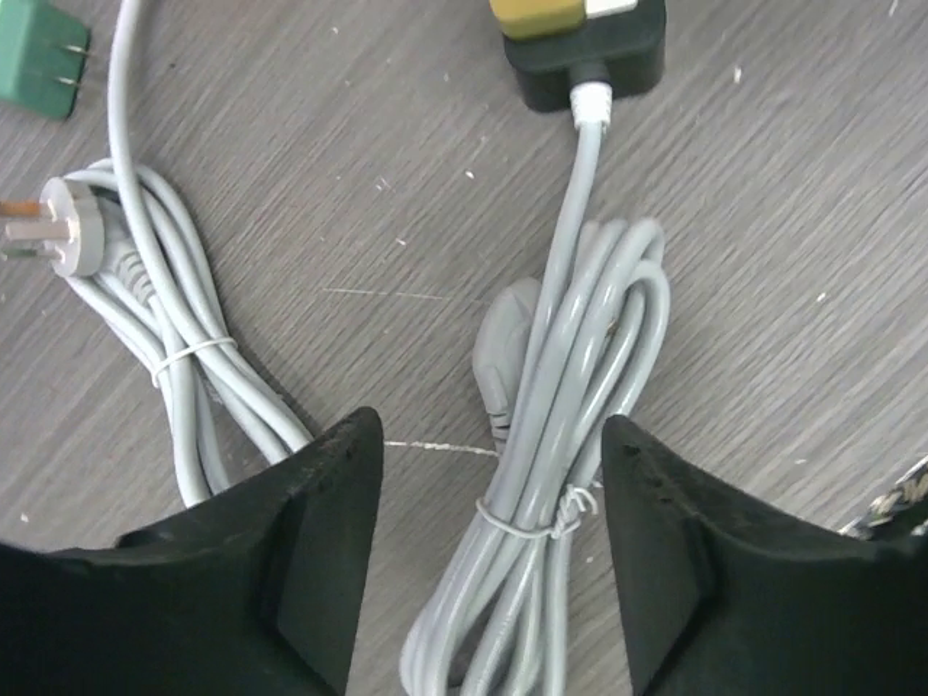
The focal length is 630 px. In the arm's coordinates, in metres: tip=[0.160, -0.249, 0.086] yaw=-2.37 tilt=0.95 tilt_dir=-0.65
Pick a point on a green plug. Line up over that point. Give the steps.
Green plug: at (10, 44)
Spot straight below the gripper: (511, 421)
Error right in the image ≈ -0.194 m
Error up in the image ≈ 0.139 m
Image right, in the arm's axes = (cos(yaw), sin(yaw)) = (cos(-2.37), sin(-2.37)) = (-0.717, -0.697)
Image up, in the arm's axes = (-sin(yaw), cos(yaw)) = (0.697, -0.717)
Move = error right × image right + error up × image up = -0.194 × (-0.717, -0.697) + 0.139 × (0.697, -0.717) = (0.236, 0.036) m
Target = tip + move = (0.160, -0.249) + (0.236, 0.036) = (0.396, -0.213) m
Distance to move = √(0.236² + 0.036²) = 0.239 m
Lined up already (within 0.02 m)? 0.239 ≥ 0.02, so no
